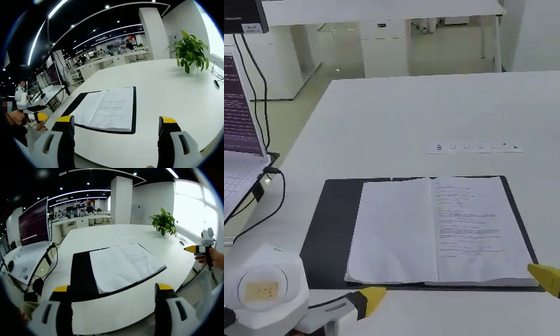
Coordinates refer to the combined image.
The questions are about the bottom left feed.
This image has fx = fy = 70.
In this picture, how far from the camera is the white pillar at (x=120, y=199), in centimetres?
I'd estimate 236.6 cm.
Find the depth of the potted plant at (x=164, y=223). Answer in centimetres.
70.4 cm from the camera.
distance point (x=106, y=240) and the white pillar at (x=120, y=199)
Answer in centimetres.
roughly 265.6 cm
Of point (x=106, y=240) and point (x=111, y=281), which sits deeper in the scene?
The more distant is point (x=106, y=240).
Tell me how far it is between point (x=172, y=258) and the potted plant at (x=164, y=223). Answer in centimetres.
Straight line: 53.4 cm.
